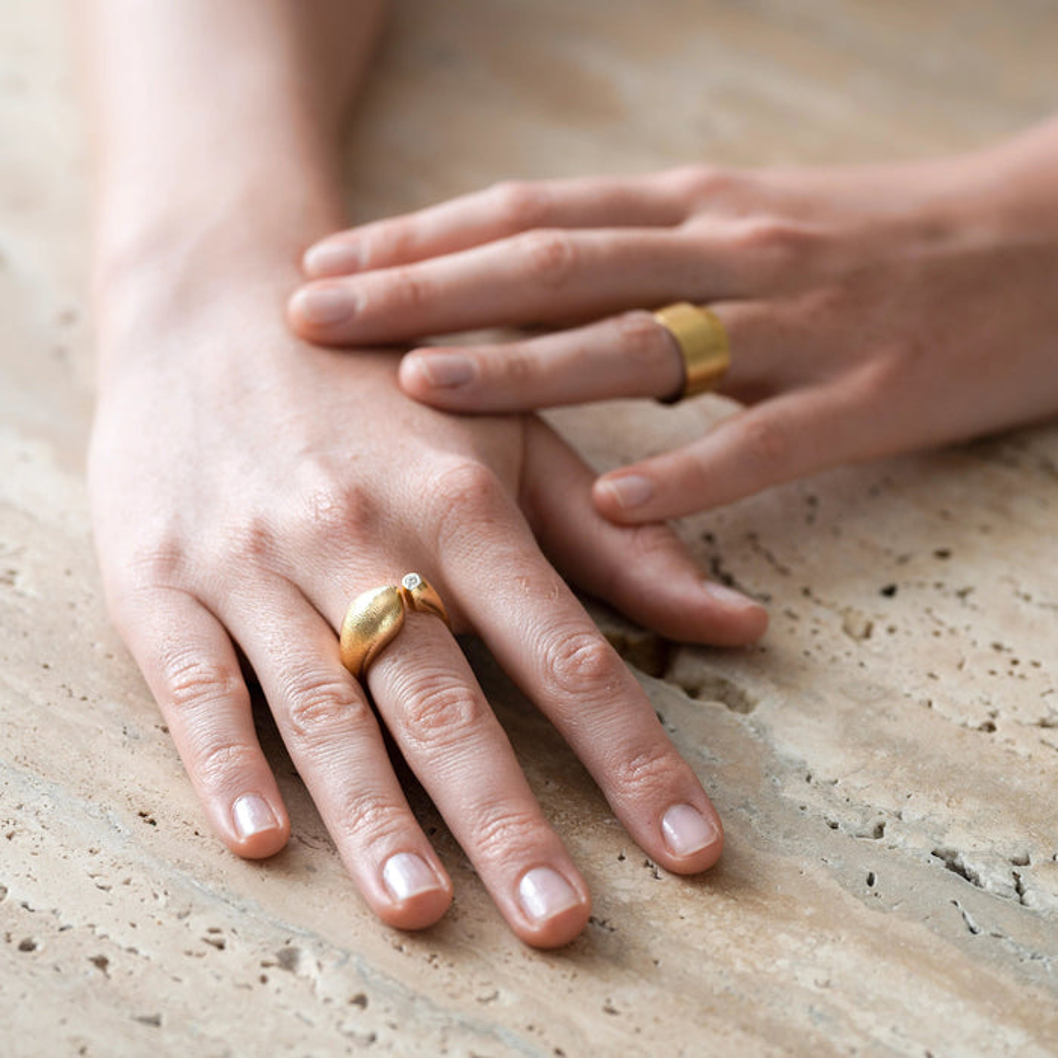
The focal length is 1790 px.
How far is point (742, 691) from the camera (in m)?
0.370
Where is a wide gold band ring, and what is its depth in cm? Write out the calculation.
Pixel: (384, 618)
Edges: (342, 653), (428, 584)
Size in pixels = √((428 - 342)² + (653 - 584)²) = 110 px
Actual size ≈ 2.1 cm
Depth = focal length · actual size / size in pixels = 1790 · 2.1 / 110 = 34.2 cm
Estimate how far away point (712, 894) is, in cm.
33.0
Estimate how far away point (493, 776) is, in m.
0.327
